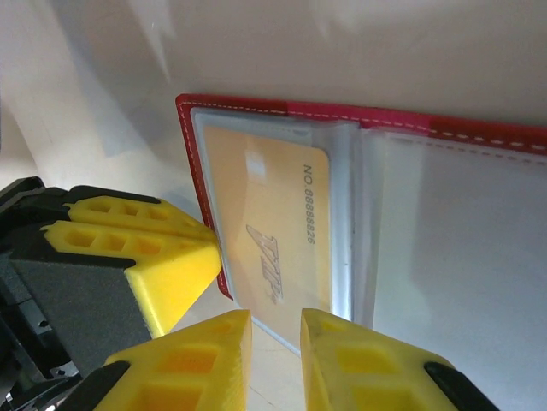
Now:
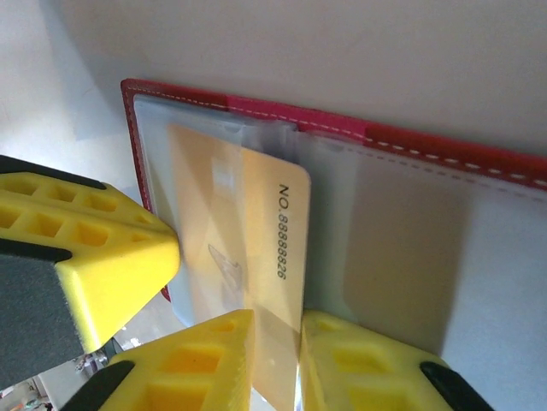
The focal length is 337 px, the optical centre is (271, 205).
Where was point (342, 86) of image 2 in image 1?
[404, 85]
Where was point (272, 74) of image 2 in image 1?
[331, 79]
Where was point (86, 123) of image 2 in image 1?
[134, 139]
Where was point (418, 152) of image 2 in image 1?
[483, 139]
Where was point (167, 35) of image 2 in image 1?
[220, 52]
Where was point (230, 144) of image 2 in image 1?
[297, 146]
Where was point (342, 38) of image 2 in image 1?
[403, 42]
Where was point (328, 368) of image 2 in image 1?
on the gripper
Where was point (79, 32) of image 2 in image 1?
[126, 55]
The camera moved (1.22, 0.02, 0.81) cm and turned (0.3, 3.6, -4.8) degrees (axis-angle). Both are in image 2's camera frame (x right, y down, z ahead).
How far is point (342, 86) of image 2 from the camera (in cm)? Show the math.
In image 1: (404, 85)
Lens distortion: small
Without the rotation = (404, 85) rotated by (-0.3, -3.6, 4.8) degrees = (389, 100)
Disparity in x = 389 − 342 = 47 px
Pixels from centre = 389 − 271 = 118 px
Depth = (focal length × move right − pixels from centre × move ahead) / disparity = (337 × 1.22 − 118 × 0.81) / 47 = (411.14 − 95.58) / 47 = 315.56 / 47 = 6.7 cm
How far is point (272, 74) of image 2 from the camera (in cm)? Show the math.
In image 1: (331, 79)
Lens distortion: small
Without the rotation = (331, 79) rotated by (-0.3, -3.6, 4.8) degrees = (319, 87)
Disparity in x = 319 − 272 = 47 px
Pixels from centre = 319 − 271 = 48 px
Depth = (focal length × move right − pixels from centre × move ahead) / disparity = (337 × 1.22 − 48 × 0.81) / 47 = (411.14 − 38.88) / 47 = 372.26 / 47 = 7.9 cm
